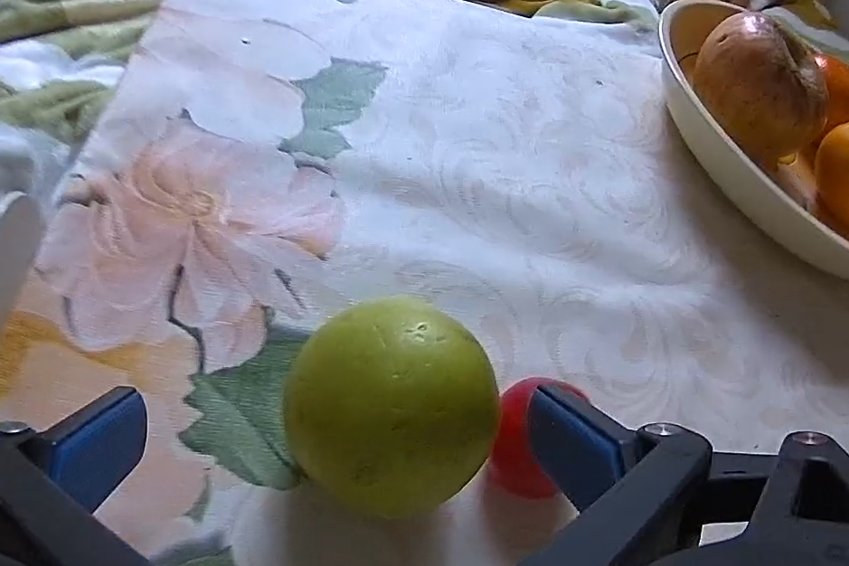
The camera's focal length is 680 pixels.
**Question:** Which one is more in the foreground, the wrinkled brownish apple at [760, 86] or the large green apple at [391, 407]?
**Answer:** The large green apple.

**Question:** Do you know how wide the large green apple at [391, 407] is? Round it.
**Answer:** 5 cm.

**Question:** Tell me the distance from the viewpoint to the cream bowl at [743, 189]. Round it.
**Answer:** 24 cm.

